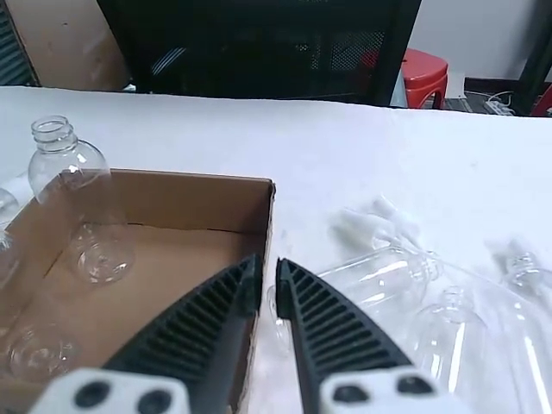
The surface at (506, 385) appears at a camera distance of 9 inches.
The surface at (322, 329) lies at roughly 4 inches from the camera.
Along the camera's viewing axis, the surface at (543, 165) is 15 inches out.
